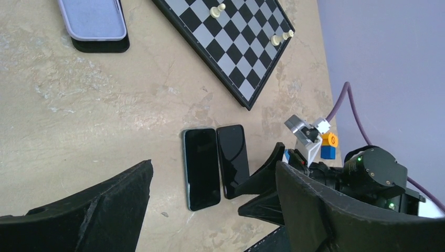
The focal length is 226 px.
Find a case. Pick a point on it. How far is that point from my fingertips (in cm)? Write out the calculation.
Where the fingertips would meet: at (213, 164), depth ≈ 14.8 cm
Case: at (94, 20), depth ≈ 31.3 cm
Forward = object depth − fingertip depth = 31.3 − 14.8 = 16.5 cm
Right of the fingertips ≈ -17.6 cm
Down from the fingertips ≈ -17.4 cm
Distance = √(forward² + right² + down²) = √(16.5² + (-17.6)² + (-17.4)²) = 29.7 cm
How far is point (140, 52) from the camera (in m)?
0.36
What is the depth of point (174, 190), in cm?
38.2
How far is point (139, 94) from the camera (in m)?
0.36
